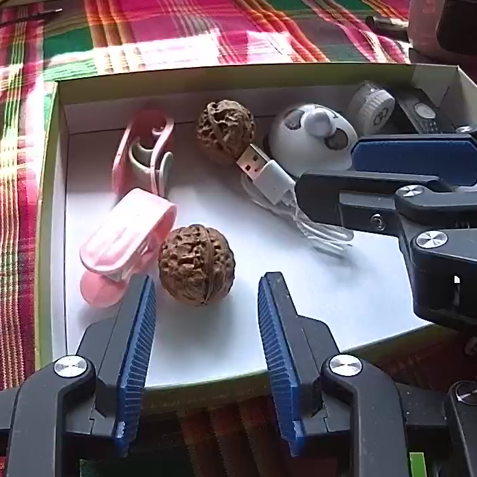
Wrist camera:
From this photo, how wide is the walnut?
1.1 inches
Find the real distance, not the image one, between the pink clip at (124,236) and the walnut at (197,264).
1.1 inches
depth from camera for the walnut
5.5 inches
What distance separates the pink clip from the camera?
5.6 inches
